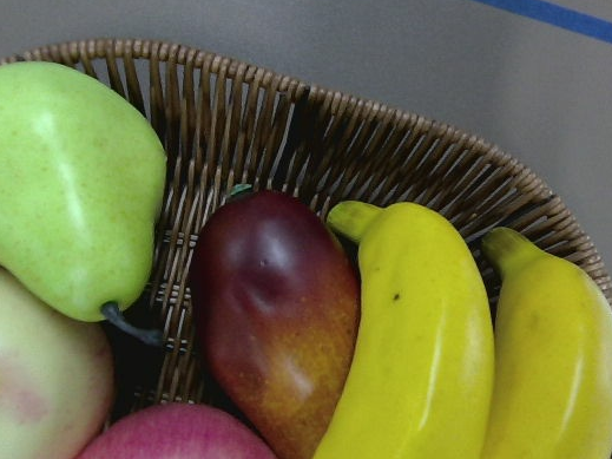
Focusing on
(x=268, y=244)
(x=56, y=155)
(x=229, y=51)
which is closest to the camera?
(x=56, y=155)

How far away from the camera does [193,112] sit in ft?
0.713

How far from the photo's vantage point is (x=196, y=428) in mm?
177

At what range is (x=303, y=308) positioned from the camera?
7.04 inches

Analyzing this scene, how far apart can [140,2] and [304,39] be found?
74 millimetres

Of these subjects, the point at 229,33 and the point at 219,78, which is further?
the point at 229,33

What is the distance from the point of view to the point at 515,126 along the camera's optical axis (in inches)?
10.30

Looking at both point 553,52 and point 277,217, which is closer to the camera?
point 277,217

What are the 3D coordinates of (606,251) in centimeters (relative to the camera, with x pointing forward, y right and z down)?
(26.6, 14.8, 1.1)

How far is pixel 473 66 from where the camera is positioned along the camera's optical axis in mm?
260

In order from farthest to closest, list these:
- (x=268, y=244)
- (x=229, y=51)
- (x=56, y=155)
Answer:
1. (x=229, y=51)
2. (x=268, y=244)
3. (x=56, y=155)

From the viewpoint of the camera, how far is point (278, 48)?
249 millimetres

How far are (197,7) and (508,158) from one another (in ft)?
0.491

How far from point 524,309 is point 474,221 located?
0.212ft

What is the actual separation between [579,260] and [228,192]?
147 mm

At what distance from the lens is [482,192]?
22.3 cm

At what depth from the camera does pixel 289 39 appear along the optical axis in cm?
24.9

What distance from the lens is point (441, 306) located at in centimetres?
15.6

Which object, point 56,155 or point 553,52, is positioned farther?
point 553,52

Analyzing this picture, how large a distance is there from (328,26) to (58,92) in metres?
0.130

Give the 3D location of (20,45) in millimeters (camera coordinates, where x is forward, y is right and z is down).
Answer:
(236, -122, -79)

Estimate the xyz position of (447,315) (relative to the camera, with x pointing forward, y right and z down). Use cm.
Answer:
(15.4, 4.0, 2.5)
